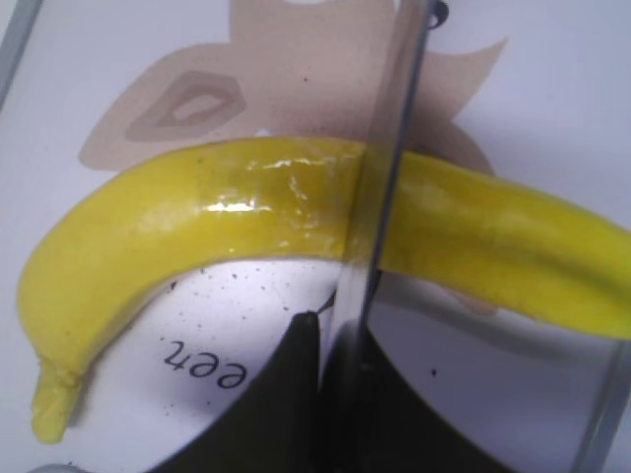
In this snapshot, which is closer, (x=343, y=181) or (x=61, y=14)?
(x=343, y=181)

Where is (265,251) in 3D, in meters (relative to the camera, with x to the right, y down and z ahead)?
(-0.012, 0.008, 0.120)

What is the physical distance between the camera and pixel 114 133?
15.2cm

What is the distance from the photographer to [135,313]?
151 mm

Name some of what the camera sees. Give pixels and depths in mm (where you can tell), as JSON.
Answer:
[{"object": "blade", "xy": [380, 197]}, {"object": "banana", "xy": [246, 208], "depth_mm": 116}]

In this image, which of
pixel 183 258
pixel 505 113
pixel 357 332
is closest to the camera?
pixel 357 332

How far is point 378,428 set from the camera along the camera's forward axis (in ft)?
0.235

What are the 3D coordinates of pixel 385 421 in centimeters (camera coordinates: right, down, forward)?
(1.1, 3.0, 7.4)

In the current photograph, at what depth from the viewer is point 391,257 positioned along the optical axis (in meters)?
0.123

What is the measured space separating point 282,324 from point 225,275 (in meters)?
0.023

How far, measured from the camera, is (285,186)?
116 millimetres

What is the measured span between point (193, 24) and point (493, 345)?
13.5 centimetres

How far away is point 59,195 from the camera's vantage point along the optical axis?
0.499 feet

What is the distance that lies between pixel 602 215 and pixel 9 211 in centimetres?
18.2

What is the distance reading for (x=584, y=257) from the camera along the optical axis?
11.6 cm

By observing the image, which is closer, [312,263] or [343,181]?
[343,181]

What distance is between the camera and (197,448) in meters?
0.066

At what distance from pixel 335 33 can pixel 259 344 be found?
99 millimetres
